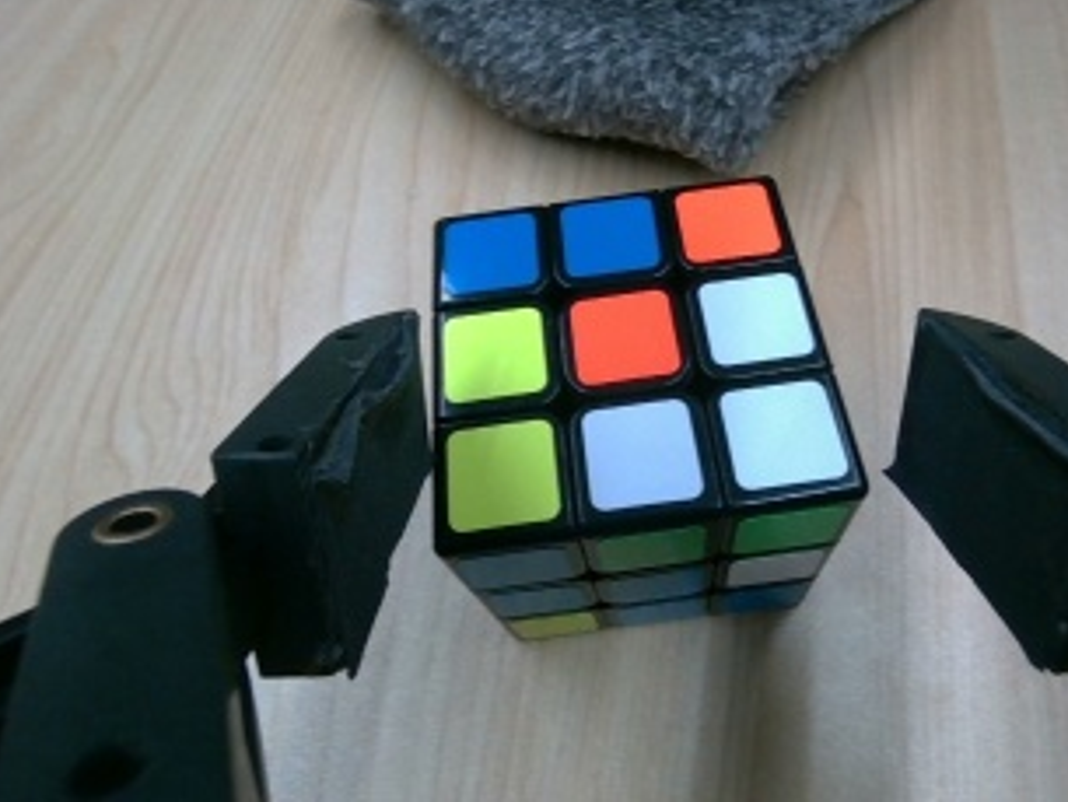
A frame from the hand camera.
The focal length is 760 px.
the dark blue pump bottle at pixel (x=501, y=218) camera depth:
no dark blue pump bottle in this image
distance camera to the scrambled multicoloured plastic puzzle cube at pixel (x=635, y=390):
96 mm
